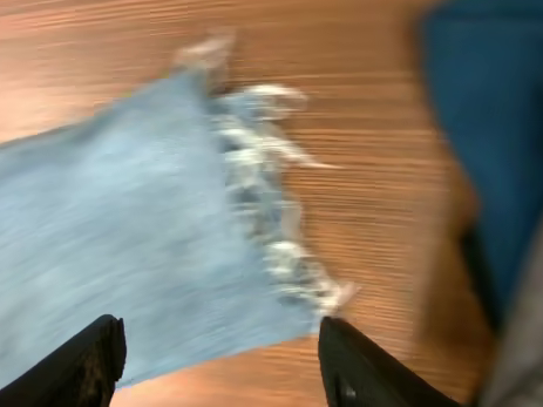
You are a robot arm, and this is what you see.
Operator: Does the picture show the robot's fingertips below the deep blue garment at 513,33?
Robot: yes
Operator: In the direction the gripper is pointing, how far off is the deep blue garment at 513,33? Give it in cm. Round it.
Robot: 9
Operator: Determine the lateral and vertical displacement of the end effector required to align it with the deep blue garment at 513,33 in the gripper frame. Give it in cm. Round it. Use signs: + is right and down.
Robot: [12, -7]
